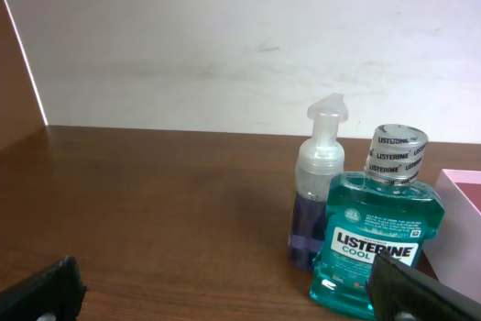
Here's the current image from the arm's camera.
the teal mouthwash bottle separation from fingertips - 17 centimeters.
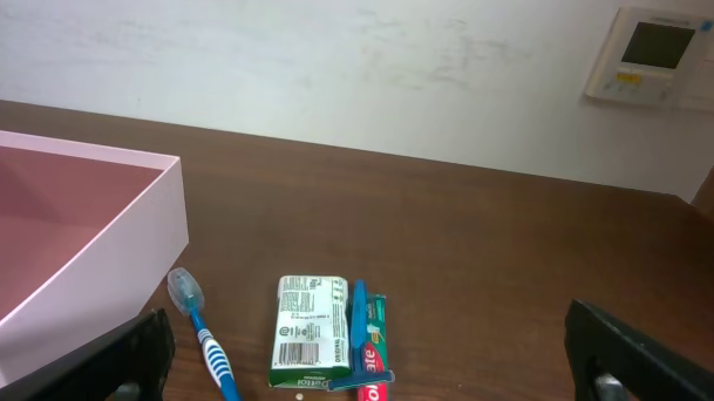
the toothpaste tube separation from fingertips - 18 centimeters.
